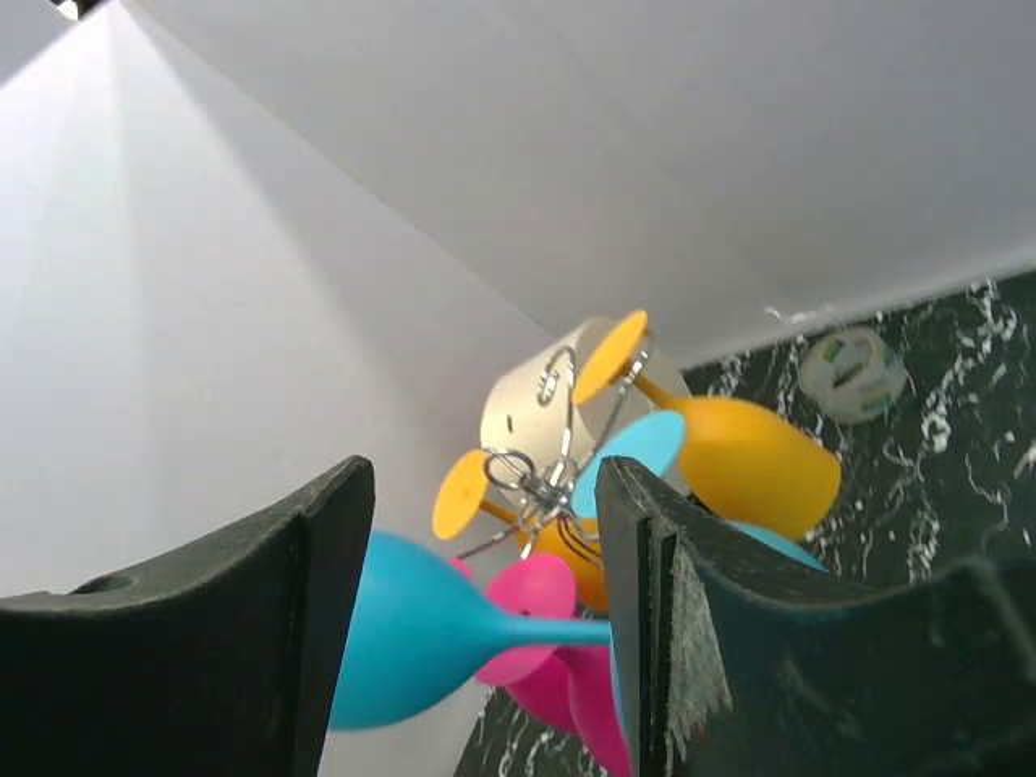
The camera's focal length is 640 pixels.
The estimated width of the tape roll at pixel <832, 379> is 10.6 centimetres.
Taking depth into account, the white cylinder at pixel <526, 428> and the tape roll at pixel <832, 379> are 35.1 centimetres apart.
